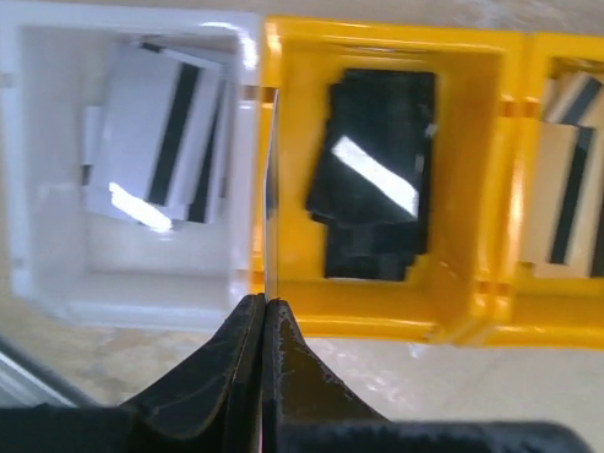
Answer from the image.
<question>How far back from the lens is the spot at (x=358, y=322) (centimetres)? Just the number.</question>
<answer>30.5</answer>
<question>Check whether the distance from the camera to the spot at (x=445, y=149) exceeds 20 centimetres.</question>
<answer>Yes.</answer>
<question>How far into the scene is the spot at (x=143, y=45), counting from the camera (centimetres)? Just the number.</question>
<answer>29.4</answer>
